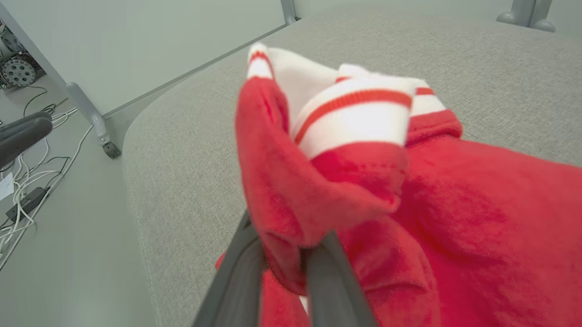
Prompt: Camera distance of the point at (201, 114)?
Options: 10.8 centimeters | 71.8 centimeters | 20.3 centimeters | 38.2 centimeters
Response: 38.2 centimeters

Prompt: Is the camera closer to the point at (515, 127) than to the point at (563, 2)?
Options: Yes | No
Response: Yes

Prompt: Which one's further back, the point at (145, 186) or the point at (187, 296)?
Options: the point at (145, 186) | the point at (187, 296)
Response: the point at (145, 186)

